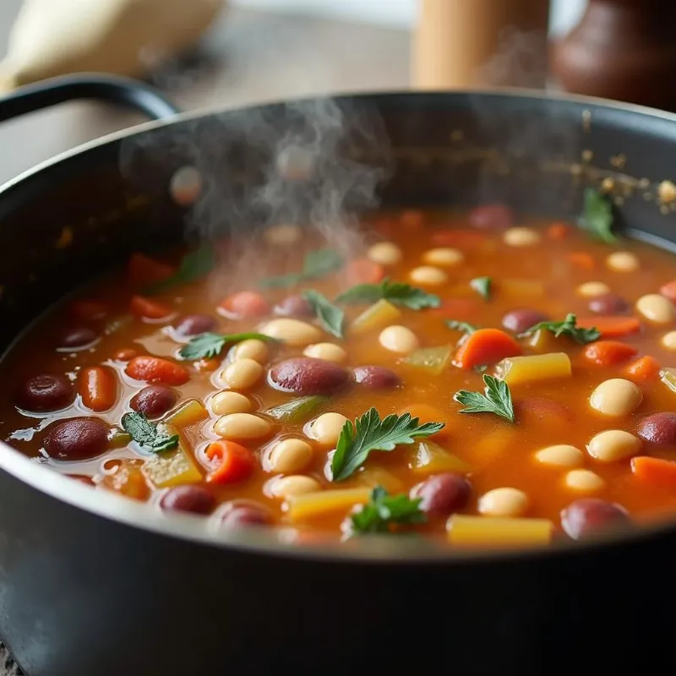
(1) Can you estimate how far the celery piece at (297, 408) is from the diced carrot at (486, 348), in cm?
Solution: 4.7 cm.
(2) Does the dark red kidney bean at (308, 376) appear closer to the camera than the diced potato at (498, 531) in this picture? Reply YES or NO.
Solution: NO.
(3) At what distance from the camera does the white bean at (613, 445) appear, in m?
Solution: 0.304 m.
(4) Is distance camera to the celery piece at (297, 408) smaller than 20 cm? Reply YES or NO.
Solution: NO.
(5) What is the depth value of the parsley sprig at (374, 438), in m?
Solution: 0.304 m.
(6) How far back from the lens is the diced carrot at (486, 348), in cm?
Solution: 33.6 cm.
